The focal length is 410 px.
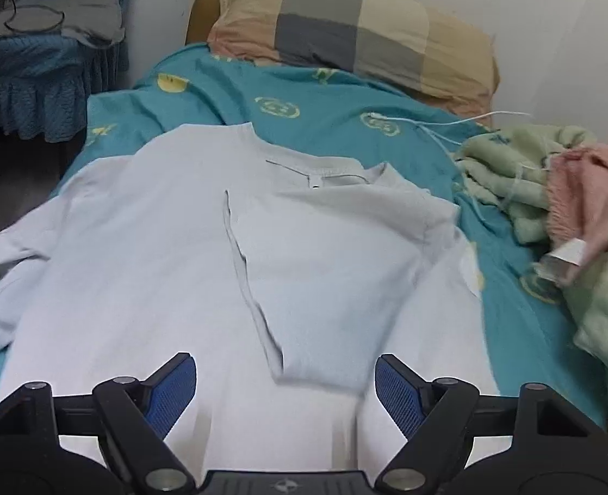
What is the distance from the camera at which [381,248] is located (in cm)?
36.9

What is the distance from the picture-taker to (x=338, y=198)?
405 millimetres

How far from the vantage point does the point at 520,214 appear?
589 mm

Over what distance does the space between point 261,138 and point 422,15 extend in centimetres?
64.6

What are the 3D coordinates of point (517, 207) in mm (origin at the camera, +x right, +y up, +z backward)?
(351, 68, -599)

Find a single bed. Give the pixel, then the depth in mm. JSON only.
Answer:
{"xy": [337, 124], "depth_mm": 624}

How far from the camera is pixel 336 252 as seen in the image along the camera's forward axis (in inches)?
13.72

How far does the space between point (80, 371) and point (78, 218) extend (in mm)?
143

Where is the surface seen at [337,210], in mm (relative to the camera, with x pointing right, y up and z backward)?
(34, 37, -401)

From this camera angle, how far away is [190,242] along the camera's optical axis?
1.041 ft

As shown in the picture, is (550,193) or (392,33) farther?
(392,33)

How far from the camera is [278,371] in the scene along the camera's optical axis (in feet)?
0.844

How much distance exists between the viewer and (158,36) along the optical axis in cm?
101.7

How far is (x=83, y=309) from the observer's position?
0.244m

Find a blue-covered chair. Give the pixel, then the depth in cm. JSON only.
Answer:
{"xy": [28, 48], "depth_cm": 60.1}

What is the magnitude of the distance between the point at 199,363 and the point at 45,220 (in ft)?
0.645

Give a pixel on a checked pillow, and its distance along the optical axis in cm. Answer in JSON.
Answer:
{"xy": [354, 26], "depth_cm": 79.2}

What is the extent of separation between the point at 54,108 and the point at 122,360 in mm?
746

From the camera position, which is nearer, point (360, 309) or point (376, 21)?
point (360, 309)

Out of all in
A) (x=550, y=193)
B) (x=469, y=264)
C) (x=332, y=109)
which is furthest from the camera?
(x=332, y=109)
